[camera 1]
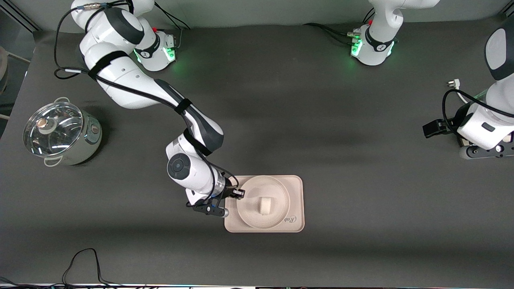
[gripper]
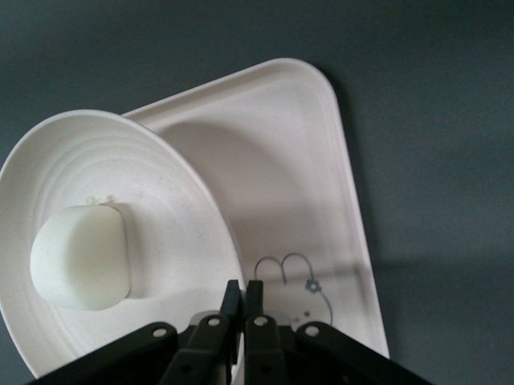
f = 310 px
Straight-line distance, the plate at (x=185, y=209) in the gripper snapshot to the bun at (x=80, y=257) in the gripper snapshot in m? around 0.055 metres
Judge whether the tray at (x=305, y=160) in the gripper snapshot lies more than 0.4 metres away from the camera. no
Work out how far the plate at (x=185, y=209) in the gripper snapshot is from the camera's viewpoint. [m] around 0.166 metres
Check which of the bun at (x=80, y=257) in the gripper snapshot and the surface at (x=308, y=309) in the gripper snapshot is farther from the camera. the surface at (x=308, y=309) in the gripper snapshot
